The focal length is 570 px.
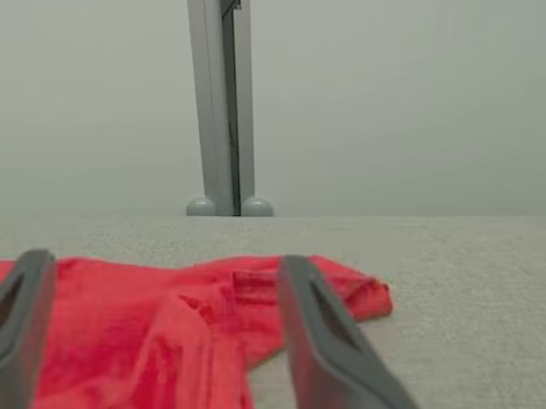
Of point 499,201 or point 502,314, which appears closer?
point 502,314

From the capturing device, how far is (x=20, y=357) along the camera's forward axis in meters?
0.077

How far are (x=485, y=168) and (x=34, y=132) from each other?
53.8cm

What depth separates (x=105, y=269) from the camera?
32.1 cm

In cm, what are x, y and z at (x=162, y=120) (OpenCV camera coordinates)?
(-13.3, -10.2, 67.5)

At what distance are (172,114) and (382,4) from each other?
0.253 metres

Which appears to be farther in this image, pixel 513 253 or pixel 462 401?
pixel 513 253

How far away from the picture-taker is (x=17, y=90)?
2.188 feet

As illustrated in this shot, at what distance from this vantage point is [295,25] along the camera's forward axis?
2.045 ft

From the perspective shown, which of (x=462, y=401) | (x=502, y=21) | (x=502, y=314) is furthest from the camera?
(x=502, y=21)

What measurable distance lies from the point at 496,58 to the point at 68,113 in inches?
18.79

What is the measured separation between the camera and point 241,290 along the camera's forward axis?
0.294 metres

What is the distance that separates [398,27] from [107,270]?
1.419 ft

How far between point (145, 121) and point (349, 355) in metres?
0.627

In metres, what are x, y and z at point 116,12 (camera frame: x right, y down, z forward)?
(-0.174, -0.215, 0.623)

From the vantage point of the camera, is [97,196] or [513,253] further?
[97,196]

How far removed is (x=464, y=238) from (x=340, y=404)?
328mm

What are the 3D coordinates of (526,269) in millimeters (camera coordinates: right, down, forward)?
(141, 37, 345)

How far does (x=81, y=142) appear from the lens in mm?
691

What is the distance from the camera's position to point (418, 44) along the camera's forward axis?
625mm

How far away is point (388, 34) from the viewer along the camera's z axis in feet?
2.043

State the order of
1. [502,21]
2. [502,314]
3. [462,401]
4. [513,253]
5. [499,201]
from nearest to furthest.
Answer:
[462,401] → [502,314] → [513,253] → [502,21] → [499,201]

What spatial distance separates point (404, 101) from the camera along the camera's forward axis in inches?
25.69
